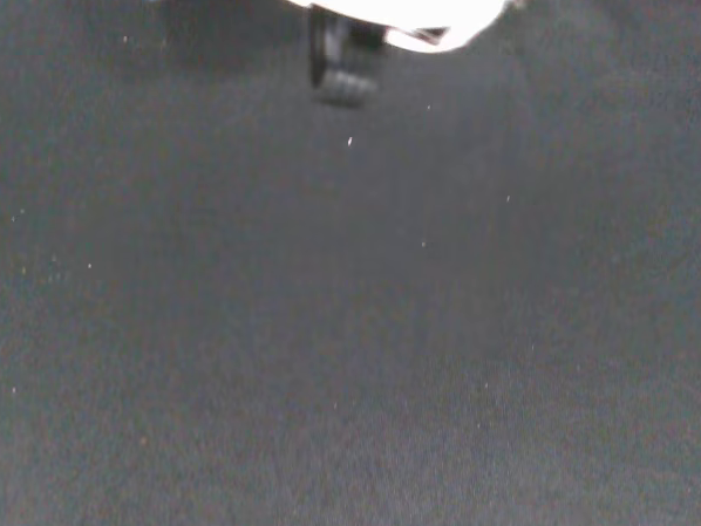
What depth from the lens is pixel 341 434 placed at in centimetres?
27.9

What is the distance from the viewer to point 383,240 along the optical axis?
0.932 ft

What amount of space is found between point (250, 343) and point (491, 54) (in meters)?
0.150

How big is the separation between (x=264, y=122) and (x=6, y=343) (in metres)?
0.140

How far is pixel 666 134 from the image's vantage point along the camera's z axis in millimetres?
275

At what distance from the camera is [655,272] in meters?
0.271

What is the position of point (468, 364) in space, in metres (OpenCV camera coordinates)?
(0.045, 0.039, 0.276)

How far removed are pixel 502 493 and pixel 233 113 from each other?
0.184 meters

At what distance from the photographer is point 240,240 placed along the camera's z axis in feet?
0.954

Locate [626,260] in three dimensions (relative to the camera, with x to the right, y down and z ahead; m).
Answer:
(0.104, -0.001, 0.273)

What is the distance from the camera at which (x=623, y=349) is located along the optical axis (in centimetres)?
27.0

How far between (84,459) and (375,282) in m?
0.137

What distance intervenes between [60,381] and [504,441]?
179 mm

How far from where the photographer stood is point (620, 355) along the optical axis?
270mm

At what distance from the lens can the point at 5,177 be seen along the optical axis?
1.000 feet

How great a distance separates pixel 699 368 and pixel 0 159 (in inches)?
11.46

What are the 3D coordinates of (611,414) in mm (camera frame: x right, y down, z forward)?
(97, 56, 268)

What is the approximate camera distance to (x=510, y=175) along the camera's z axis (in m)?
0.280
